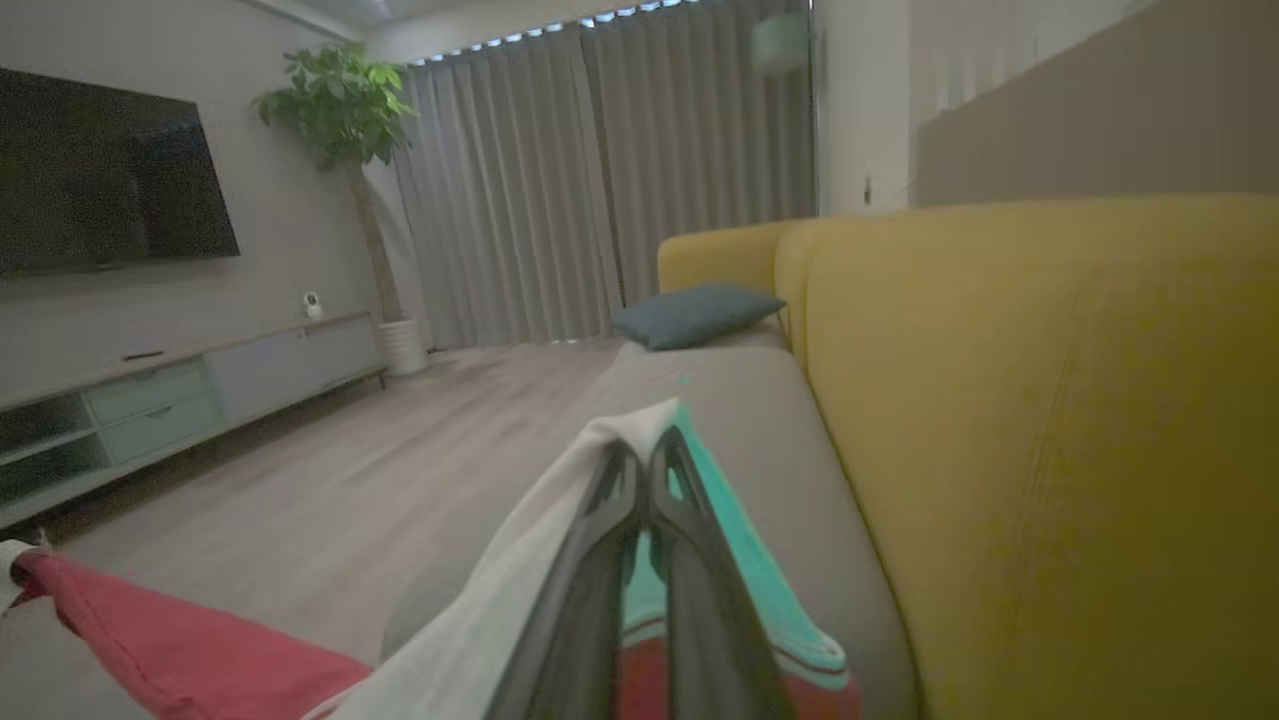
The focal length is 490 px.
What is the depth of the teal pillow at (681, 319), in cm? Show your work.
Actual span ≈ 49.6 cm
Endpoints: (625, 334), (772, 295)
Span in the image = √((772 − 625)² + (334 − 295)²) = 152 px
Distance = focal length × actual span ÷ span in the image = 490 × 49.6 ÷ 152 = 159.9 cm
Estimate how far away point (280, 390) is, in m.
2.331
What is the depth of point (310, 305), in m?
2.832
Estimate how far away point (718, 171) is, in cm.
331.4
